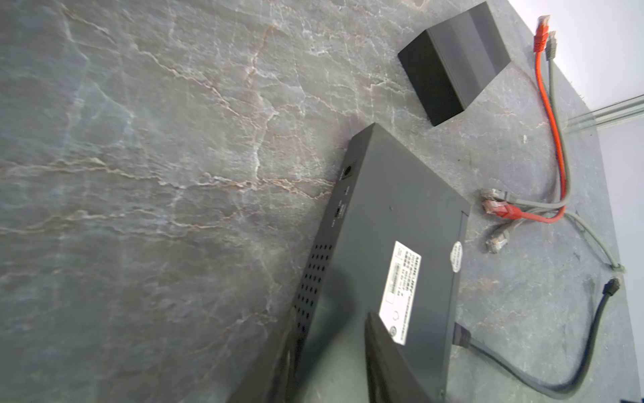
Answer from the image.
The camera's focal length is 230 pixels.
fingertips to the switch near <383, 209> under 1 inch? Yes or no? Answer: no
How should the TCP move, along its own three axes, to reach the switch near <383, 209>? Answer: 1.3 inches right, then 1.0 inches up, then 1.9 inches forward
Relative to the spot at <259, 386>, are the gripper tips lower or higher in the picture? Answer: higher
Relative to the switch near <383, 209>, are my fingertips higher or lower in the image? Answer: lower
